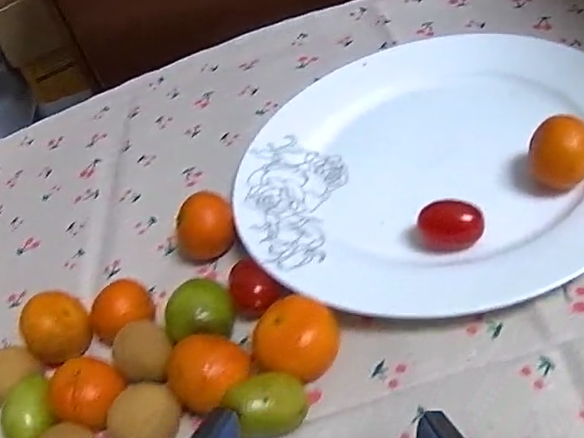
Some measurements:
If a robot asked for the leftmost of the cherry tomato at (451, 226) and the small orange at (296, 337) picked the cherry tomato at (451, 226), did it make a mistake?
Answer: yes
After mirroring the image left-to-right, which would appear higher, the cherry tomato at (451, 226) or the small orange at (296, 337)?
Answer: the cherry tomato
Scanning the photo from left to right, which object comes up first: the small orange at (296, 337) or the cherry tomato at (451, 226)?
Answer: the small orange
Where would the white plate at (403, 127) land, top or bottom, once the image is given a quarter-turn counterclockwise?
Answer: top
